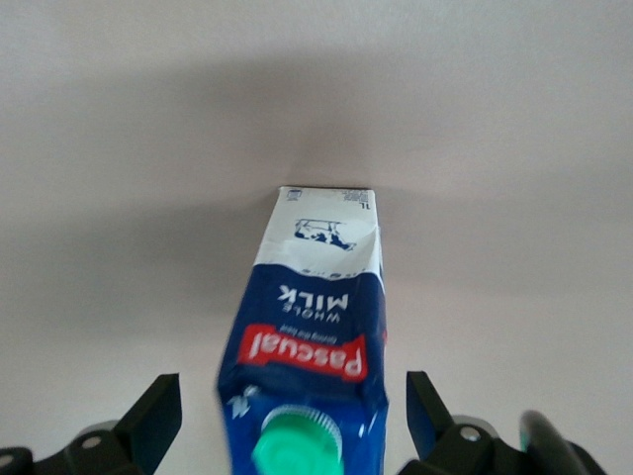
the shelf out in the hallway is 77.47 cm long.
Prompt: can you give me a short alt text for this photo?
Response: blue and white milk carton between two black gripper fingers

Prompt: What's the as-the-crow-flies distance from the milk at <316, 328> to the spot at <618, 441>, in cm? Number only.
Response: 48.6

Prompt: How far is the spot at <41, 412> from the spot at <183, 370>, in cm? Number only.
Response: 21.1

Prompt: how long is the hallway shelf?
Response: 77.47 cm

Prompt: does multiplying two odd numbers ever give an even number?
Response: no, the product of two odd whole numbers is always odd.

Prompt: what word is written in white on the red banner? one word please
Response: pascual

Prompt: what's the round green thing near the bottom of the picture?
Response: a screw cap

